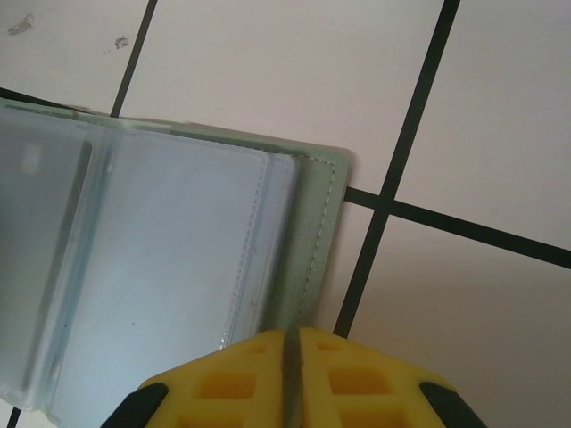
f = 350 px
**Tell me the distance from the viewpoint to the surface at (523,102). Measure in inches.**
3.3

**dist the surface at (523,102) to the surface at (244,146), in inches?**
2.9

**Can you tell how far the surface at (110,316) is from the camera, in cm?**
11.0

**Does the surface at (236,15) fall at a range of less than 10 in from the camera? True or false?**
True

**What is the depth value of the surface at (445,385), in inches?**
2.5

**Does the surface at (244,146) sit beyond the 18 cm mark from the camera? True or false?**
False

